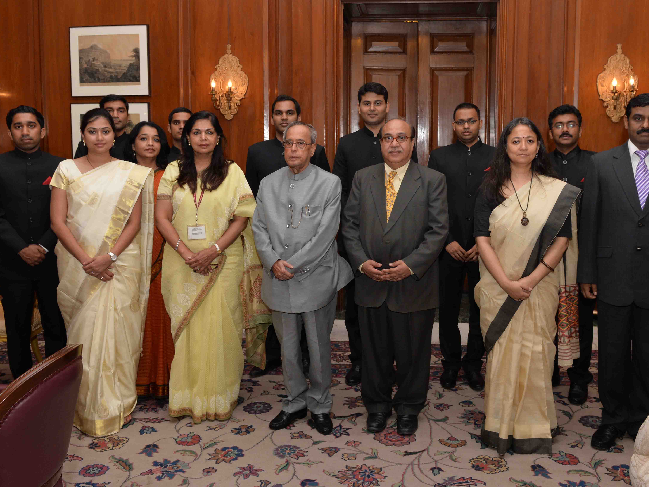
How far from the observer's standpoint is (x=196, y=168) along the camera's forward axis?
132 inches

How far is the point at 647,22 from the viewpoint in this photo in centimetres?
531

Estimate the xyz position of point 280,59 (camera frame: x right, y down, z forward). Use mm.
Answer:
(-452, -1902, 5755)

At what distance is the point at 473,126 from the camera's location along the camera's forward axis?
3693mm

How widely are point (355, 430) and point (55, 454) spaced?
1.85 meters

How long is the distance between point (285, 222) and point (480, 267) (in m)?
1.09

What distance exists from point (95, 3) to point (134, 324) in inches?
161

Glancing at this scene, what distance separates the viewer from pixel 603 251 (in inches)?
112

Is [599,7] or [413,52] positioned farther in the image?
[413,52]

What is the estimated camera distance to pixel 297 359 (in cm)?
315

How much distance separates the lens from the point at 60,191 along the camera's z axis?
125 inches

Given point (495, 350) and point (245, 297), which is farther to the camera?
point (245, 297)

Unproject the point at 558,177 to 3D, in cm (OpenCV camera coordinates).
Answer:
(122, -34, 287)

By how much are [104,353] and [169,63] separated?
11.8ft

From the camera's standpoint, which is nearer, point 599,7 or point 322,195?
point 322,195

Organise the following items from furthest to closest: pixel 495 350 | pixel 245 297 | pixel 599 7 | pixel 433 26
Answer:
pixel 433 26, pixel 599 7, pixel 245 297, pixel 495 350

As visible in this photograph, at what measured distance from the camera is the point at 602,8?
533 centimetres

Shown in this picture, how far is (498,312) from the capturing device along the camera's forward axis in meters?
2.83

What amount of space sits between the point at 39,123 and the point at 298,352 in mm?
2214

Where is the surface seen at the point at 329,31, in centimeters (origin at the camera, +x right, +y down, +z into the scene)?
(5, -214, 561)

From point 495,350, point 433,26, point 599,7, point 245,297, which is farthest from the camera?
point 433,26

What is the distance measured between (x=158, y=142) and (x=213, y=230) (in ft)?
2.81

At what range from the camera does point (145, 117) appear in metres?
5.84
